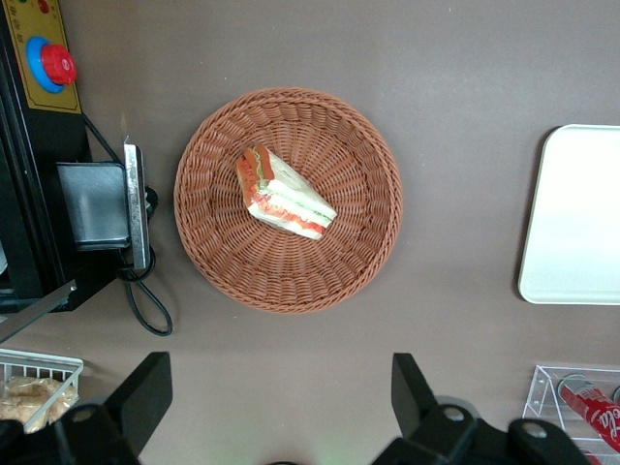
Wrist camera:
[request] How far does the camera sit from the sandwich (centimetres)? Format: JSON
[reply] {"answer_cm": 41.3}
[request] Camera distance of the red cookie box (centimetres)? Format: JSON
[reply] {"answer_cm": null}
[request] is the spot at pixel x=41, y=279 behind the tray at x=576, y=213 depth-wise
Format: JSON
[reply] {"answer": false}
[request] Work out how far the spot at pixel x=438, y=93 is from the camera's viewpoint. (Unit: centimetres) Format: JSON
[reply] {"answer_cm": 50.1}
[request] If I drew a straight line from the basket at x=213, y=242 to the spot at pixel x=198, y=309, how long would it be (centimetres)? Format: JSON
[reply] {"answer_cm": 12.1}
